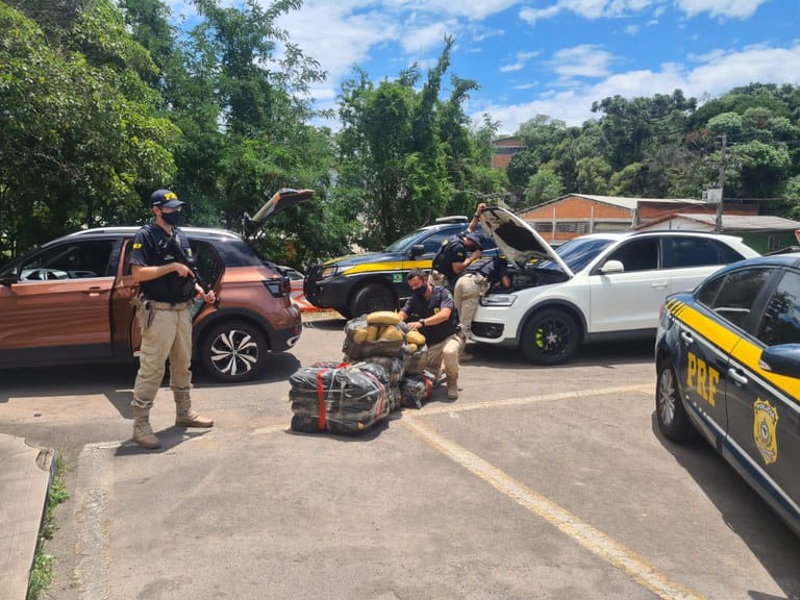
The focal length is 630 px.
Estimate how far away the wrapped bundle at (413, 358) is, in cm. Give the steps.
Opposite edges: (418, 347), (418, 373)
Real size ~ 25.2 cm
Apparent size = 373 - 347 = 26 px
Depth = focal length * real size / apparent size = 630 * 25.2 / 26 = 610.6 cm
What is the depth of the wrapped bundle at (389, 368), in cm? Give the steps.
Opposite edges: (370, 357), (398, 385)
Real size ~ 34.9 cm
Apparent size = sqrt((398 - 370)**2 + (385 - 357)**2) = 40 px
Depth = focal length * real size / apparent size = 630 * 34.9 / 40 = 549.7 cm
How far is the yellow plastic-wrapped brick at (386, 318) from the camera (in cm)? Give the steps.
Opposite edges: (365, 318), (401, 318)
Real size ~ 31.6 cm
Apparent size = 401 - 365 = 36 px
Depth = focal length * real size / apparent size = 630 * 31.6 / 36 = 553.0 cm
